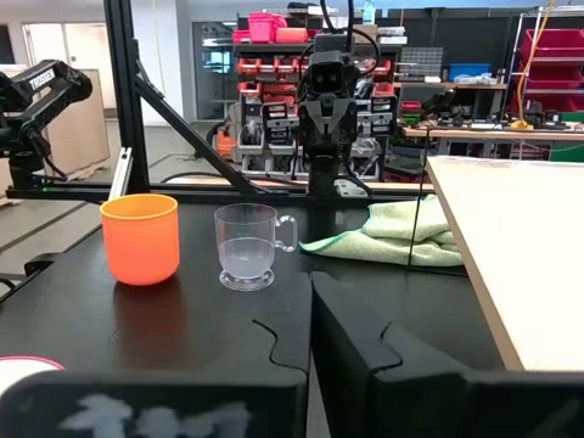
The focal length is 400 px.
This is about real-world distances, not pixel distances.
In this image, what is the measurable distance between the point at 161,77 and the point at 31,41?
1.370 meters

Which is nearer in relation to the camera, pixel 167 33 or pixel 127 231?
pixel 127 231

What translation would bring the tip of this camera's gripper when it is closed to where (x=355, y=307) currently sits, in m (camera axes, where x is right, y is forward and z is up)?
(0.008, -0.028, 0.001)

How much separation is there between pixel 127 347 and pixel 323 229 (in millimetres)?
367

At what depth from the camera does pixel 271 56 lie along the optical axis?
2404 mm

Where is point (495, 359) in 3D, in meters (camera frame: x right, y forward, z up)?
(0.182, 0.359, -0.126)

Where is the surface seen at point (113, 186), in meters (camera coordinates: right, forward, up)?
(-0.323, 0.692, 0.058)

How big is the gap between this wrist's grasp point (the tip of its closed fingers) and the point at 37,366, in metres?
0.154

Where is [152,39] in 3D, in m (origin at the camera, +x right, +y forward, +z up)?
(-1.632, 4.495, 2.099)

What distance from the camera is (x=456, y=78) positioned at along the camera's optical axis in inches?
150.36

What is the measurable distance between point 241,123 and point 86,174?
206.9 centimetres

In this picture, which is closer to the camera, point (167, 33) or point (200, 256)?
point (200, 256)

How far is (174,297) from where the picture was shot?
43.3 cm

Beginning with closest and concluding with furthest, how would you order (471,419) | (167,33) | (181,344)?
(471,419), (181,344), (167,33)

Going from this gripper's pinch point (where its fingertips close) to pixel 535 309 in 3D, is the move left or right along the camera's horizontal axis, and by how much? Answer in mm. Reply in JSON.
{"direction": "right", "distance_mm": 100}

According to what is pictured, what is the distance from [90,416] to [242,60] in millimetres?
2606

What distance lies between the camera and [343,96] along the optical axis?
54.6 cm

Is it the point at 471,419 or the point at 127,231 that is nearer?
the point at 471,419

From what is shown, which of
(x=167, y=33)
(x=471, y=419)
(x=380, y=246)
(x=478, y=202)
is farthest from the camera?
(x=167, y=33)

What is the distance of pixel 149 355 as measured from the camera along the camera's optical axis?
0.342 m

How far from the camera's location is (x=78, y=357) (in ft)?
1.101

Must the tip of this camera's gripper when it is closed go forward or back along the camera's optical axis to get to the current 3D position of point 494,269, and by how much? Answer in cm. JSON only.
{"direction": "forward", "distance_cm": 9.7}

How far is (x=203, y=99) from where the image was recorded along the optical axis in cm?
475.3

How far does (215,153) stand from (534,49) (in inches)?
158.48

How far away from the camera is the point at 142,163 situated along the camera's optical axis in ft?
2.442

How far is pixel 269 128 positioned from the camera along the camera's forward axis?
590 millimetres

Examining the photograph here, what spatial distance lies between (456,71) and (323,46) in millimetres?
3778
